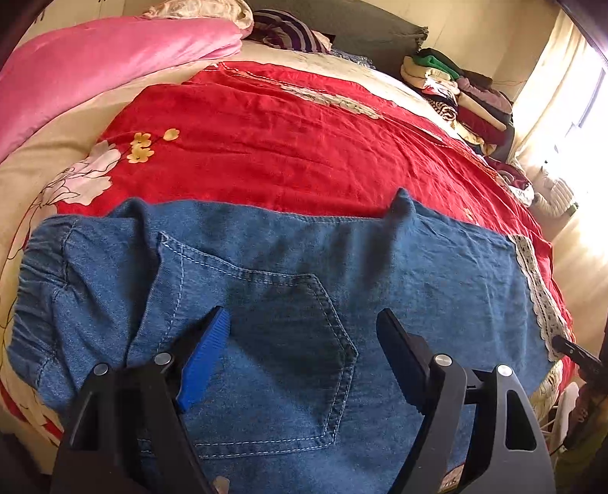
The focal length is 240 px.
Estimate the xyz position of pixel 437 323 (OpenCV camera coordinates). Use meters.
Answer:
(0.094, 0.053, 0.142)

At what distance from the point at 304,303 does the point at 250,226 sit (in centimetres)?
5.2

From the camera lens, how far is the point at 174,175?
0.543 ft

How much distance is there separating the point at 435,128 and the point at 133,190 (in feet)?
2.261

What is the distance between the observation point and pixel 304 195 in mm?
189

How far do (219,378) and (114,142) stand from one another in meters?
0.248

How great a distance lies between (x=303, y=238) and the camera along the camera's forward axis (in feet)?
0.468

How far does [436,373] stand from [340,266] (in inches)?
3.39

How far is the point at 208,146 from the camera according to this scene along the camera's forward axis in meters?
0.197

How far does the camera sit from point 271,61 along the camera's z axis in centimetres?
63.1

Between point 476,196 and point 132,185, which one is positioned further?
point 476,196

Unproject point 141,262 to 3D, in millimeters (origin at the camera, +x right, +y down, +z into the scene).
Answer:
(-79, 7, 96)

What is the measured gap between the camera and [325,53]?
3.722 feet

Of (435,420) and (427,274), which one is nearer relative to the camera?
(435,420)

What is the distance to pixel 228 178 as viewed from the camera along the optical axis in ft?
0.583

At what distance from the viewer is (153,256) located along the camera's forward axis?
0.097 metres

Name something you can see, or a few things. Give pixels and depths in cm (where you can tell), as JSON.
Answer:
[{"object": "pink quilt", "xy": [93, 71]}, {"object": "back pocket", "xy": [281, 344], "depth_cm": 10.6}, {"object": "red floral bedspread", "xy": [289, 143], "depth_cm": 22.6}]

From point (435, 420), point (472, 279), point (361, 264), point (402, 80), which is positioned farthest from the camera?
point (402, 80)
